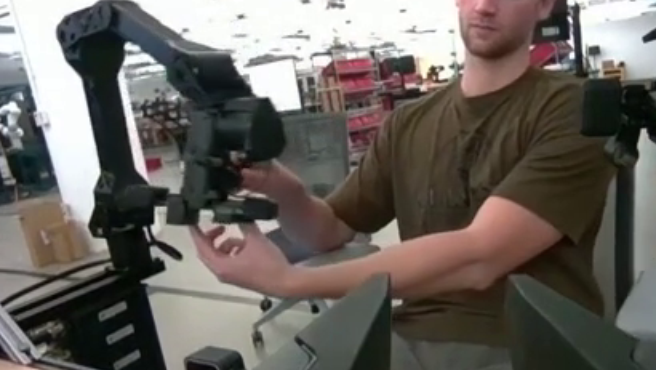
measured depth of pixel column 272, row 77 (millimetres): 4186
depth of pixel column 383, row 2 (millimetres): 4248
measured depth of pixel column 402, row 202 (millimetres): 724
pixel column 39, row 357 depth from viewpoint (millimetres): 638
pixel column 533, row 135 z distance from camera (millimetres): 587
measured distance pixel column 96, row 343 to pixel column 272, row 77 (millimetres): 3555
